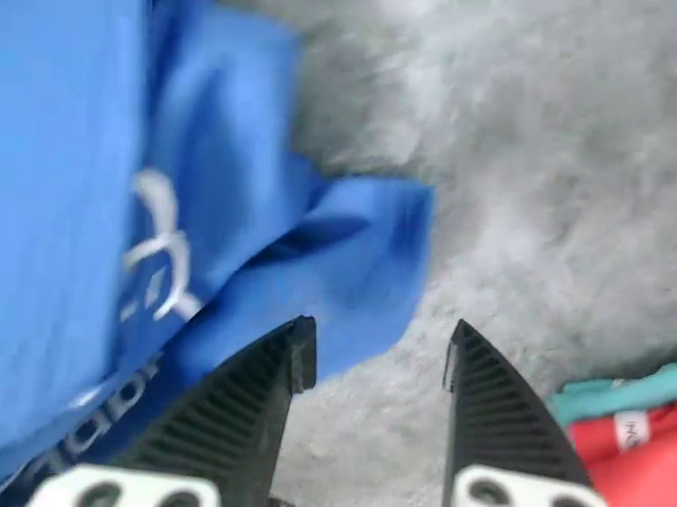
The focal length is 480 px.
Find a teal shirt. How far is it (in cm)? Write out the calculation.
Pixel: (618, 404)
Opposite edges: (611, 379), (618, 412)
Size in pixels = √((618 − 611)² + (412 − 379)²) = 34 px
True size ≈ 1.4 cm
Depth = focal length × true size / size in pixels = 480 × 1.4 / 34 = 19.8 cm
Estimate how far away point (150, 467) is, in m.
0.08
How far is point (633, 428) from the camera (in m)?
0.17
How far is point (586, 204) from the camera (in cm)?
15.4
